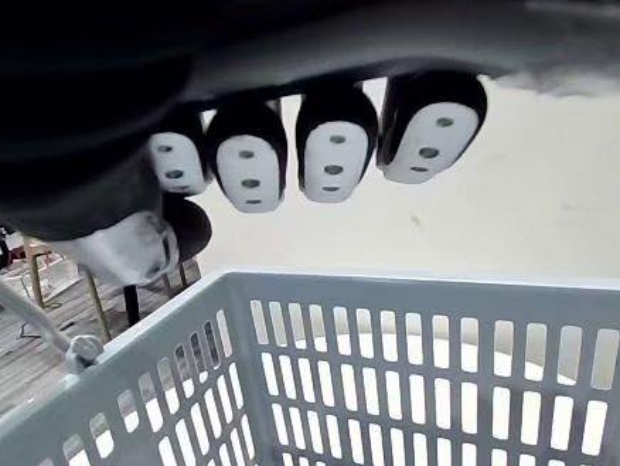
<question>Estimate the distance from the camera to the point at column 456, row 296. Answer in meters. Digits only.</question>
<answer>0.256</answer>
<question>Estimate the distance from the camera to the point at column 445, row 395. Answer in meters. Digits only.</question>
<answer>0.289</answer>
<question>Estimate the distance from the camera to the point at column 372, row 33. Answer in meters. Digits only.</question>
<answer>0.068</answer>
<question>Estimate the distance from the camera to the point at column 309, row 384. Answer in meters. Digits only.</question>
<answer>0.325</answer>
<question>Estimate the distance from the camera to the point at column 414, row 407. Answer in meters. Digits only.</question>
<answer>0.276</answer>
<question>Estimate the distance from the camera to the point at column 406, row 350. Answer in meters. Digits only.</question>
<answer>0.279</answer>
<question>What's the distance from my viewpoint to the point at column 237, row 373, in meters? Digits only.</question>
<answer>0.299</answer>
